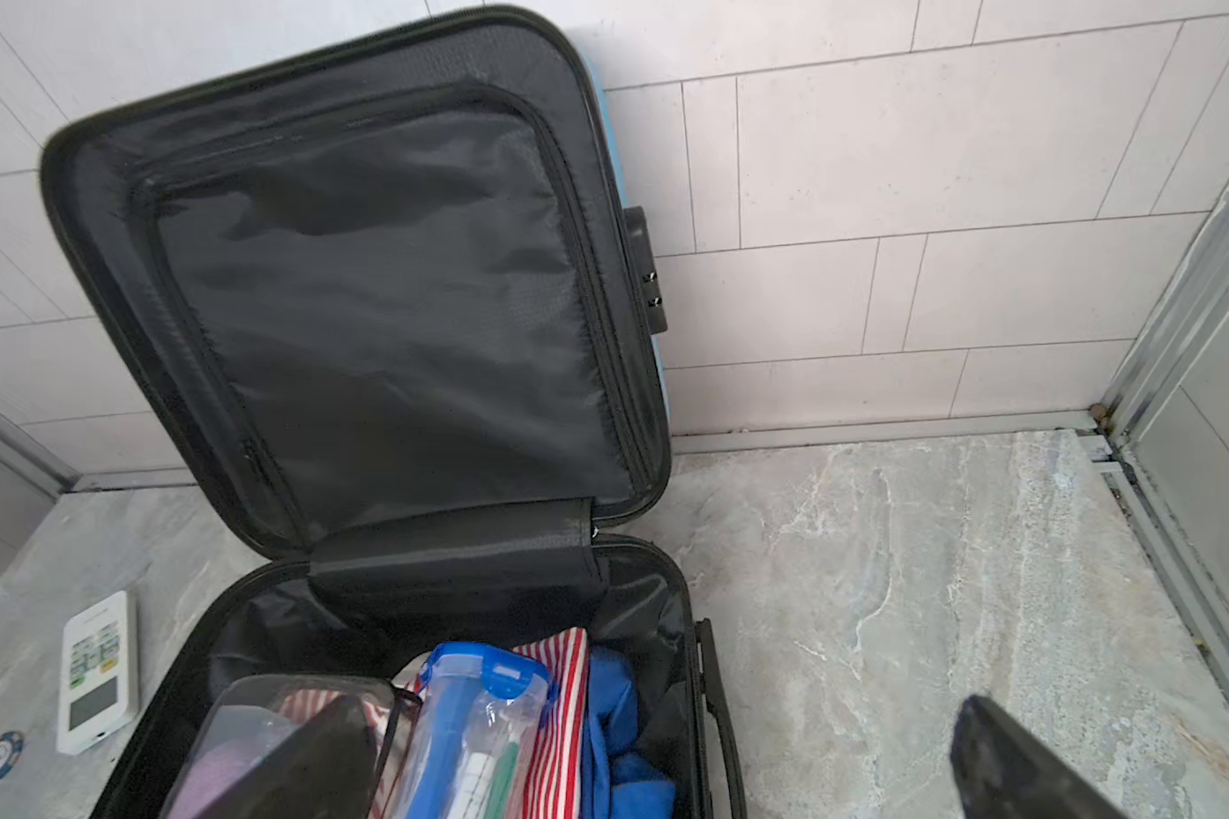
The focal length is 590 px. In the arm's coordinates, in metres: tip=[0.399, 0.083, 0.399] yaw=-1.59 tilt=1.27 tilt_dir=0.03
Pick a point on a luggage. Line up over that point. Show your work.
Luggage: at (358, 254)
Spot straight below the gripper: below the picture
Error right in the picture ≈ -0.211 m
Error up in the picture ≈ 0.321 m
Picture right, in the arm's axes = (cos(yaw), sin(yaw)) = (cos(-1.59), sin(-1.59)) = (-0.019, -1.000)
Picture up, in the arm's axes = (-sin(yaw), cos(yaw)) = (1.000, -0.019)
Move = error right × picture right + error up × picture up = -0.211 × (-0.019, -1.000) + 0.321 × (1.000, -0.019) = (0.325, 0.205) m
New position = tip + move = (0.399, 0.083) + (0.325, 0.205) = (0.724, 0.288) m
Distance to move = √(0.325² + 0.205²) = 0.384 m
Lined up already (within 0.02 m)? 0.384 ≥ 0.02, so no
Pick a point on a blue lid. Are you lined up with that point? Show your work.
Blue lid: at (505, 669)
Spot straight below the gripper: below the picture
Error right in the picture ≈ -0.133 m
Error up in the picture ≈ 0.127 m
Picture right, in the arm's axes = (cos(yaw), sin(yaw)) = (cos(-1.59), sin(-1.59)) = (-0.019, -1.000)
Picture up, in the arm's axes = (-sin(yaw), cos(yaw)) = (1.000, -0.019)
Move = error right × picture right + error up × picture up = -0.133 × (-0.019, -1.000) + 0.127 × (1.000, -0.019) = (0.130, 0.131) m
New position = tip + move = (0.399, 0.083) + (0.130, 0.131) = (0.529, 0.214) m
Distance to move = √(0.130² + 0.131²) = 0.185 m
Lined up (within 0.02 m)? 0.185 ≥ 0.02, so no
